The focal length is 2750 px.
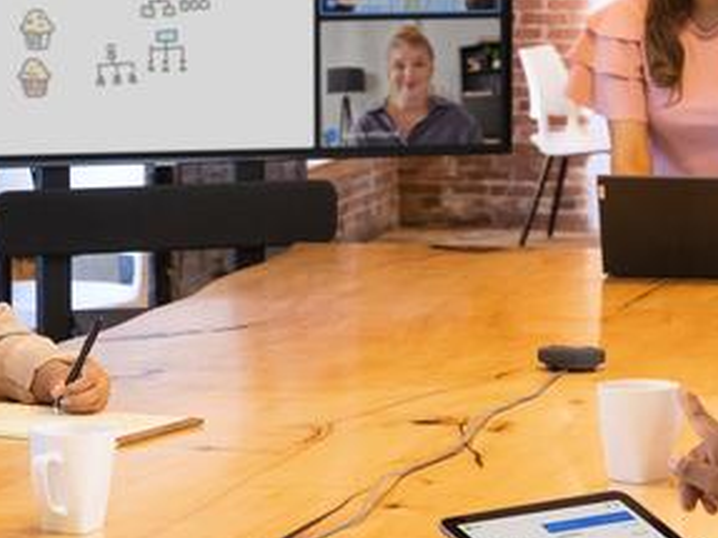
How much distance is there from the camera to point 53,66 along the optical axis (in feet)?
18.0

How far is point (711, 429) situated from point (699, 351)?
4.84ft

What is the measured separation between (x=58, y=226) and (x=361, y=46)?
830mm

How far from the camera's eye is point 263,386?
148 inches

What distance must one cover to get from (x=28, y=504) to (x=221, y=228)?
2.35 meters

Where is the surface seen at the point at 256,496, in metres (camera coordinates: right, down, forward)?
(-0.11, 0.25, 3.00)

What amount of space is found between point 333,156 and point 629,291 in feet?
3.54

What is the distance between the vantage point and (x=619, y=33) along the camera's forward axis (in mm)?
5307

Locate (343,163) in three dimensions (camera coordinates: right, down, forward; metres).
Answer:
(-0.06, -0.44, 11.54)

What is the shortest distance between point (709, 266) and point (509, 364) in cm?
107

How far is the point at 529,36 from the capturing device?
1248 centimetres

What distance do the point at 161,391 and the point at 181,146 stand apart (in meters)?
1.92

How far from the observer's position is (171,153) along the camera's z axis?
561cm

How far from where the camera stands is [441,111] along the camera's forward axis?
225 inches

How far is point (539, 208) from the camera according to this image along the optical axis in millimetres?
12385

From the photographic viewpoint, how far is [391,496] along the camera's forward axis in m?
3.00

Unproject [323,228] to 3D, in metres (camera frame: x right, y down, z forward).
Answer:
(-0.07, -0.08, 5.32)

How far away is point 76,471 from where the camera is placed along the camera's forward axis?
9.03 ft
